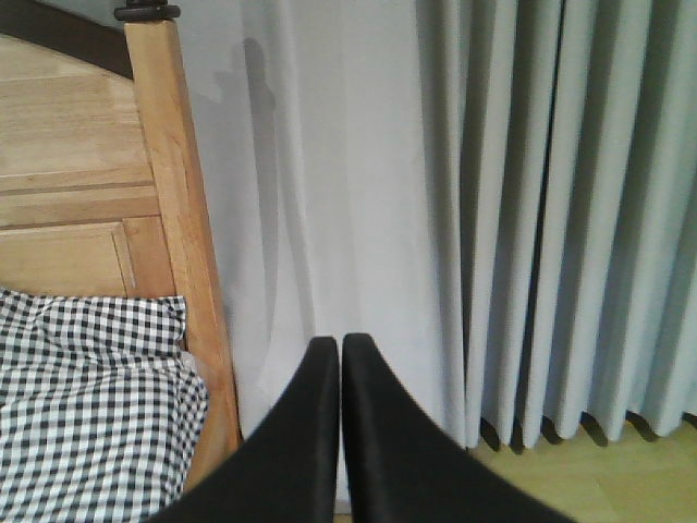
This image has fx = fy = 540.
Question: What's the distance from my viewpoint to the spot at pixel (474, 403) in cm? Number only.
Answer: 124.0

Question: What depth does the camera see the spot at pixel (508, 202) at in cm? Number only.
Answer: 112.2

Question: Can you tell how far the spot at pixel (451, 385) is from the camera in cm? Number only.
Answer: 121.4

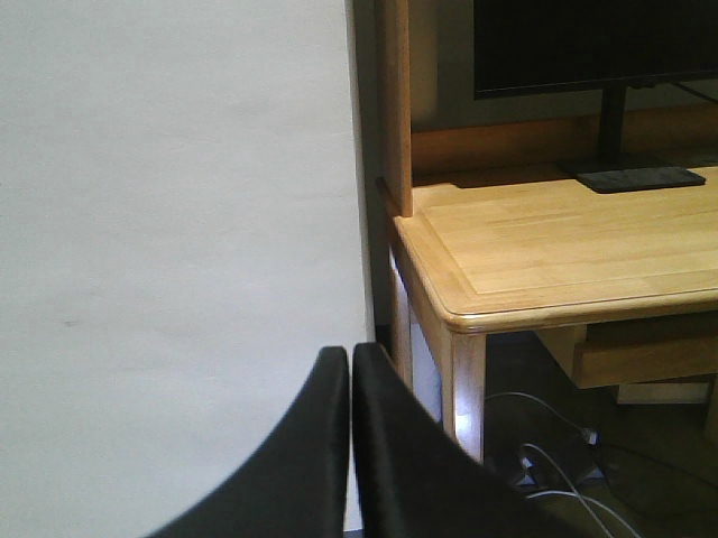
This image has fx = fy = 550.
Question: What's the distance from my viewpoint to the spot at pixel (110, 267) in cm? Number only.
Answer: 82.2

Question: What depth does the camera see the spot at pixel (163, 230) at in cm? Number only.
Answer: 80.7

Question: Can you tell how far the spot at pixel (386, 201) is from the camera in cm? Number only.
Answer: 91.5

